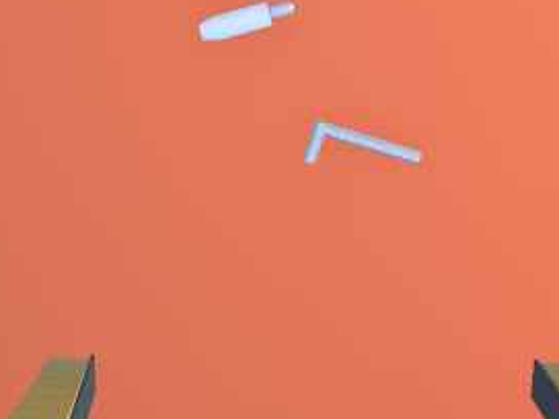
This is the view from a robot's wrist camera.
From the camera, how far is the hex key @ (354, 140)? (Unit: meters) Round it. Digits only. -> 0.38
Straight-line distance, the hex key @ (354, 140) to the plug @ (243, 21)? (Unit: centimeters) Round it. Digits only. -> 8
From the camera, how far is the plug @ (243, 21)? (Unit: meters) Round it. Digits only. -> 0.35
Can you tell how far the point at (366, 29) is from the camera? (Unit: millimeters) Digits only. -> 370
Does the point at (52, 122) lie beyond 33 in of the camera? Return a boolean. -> False
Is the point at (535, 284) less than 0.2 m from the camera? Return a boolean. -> False
